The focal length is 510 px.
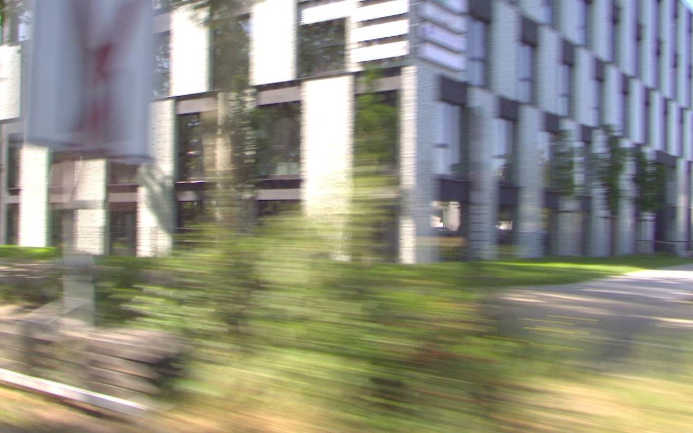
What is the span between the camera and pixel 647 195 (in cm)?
2408

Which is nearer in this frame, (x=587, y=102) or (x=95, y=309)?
(x=95, y=309)

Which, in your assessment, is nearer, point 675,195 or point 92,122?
point 92,122

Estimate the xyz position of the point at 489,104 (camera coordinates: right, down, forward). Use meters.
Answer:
(5.57, -4.26, 20.54)

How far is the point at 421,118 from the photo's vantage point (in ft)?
57.0

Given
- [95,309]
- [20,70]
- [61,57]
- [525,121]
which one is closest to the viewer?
[20,70]

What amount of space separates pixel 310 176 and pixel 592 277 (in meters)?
9.48

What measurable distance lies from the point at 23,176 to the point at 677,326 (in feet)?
90.6

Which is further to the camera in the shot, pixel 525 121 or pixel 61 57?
pixel 525 121

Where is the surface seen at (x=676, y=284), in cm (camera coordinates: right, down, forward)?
(781, 155, 1281)

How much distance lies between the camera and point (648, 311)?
842 cm

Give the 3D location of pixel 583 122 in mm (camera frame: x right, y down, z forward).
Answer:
(12025, -4599, 27041)

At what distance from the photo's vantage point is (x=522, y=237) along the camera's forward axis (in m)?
22.5

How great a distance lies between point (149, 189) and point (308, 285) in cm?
1915

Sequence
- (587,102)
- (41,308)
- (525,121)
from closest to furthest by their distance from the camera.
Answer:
(41,308) → (525,121) → (587,102)

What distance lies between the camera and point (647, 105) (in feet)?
117

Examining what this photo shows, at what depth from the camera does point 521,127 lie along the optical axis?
22593 mm

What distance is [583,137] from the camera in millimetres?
27266

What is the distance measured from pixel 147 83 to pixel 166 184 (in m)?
17.6

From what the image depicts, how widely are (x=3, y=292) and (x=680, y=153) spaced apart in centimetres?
4604

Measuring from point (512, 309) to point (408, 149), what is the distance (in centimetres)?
963

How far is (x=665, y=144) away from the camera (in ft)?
126

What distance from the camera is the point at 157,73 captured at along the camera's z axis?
463 cm
